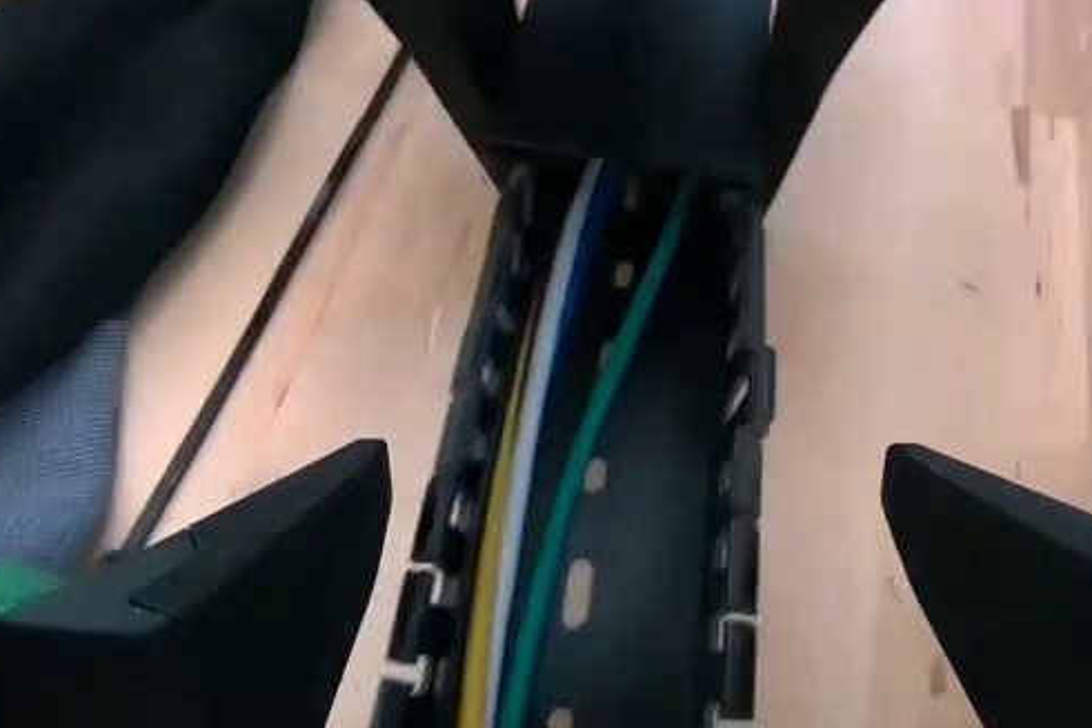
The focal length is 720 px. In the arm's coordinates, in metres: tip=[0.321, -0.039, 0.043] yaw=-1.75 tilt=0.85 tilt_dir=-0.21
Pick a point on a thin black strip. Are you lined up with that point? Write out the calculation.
Thin black strip: at (196, 437)
Where the gripper would land if lowered straight down: (625, 536)
Offset right in the image ≈ -0.094 m
Offset up in the image ≈ 0.024 m
Image right, in the arm's axes = (cos(yaw), sin(yaw)) = (cos(-1.75), sin(-1.75)) = (-0.178, -0.984)
Image up, in the arm's axes = (-sin(yaw), cos(yaw)) = (0.984, -0.178)
Move = offset right × image right + offset up × image up = -0.094 × (-0.178, -0.984) + 0.024 × (0.984, -0.178) = (0.040, 0.088) m
Target = tip + move = (0.321, -0.039) + (0.040, 0.088) = (0.361, 0.049) m
Length of the move = √(0.040² + 0.088²) = 0.097 m
Lined up (within 0.02 m)? 0.097 ≥ 0.02, so no
